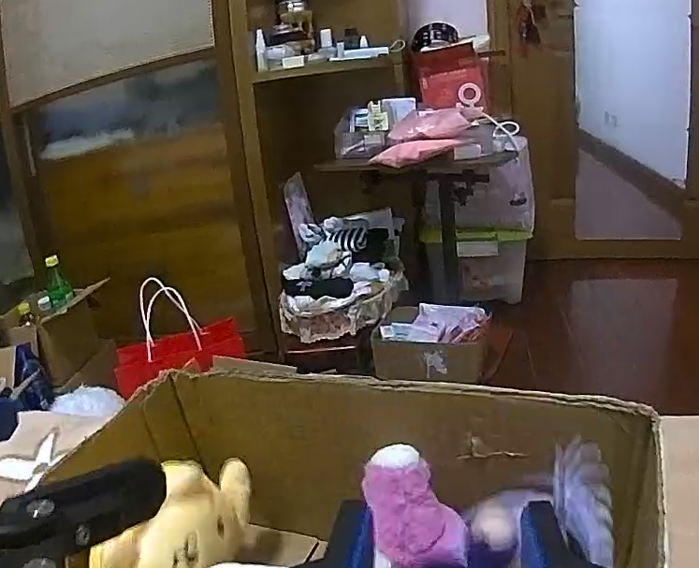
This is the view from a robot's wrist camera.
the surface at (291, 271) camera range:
1.38 metres
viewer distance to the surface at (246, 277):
1.46 metres
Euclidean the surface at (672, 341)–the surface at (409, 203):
0.80 metres
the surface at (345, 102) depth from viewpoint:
1.43 metres
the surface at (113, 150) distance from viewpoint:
1.44 metres
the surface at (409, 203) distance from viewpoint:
1.55 metres
